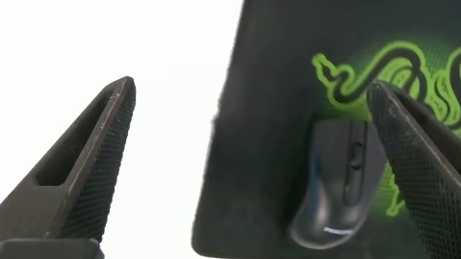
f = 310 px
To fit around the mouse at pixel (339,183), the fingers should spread 0.047 m.
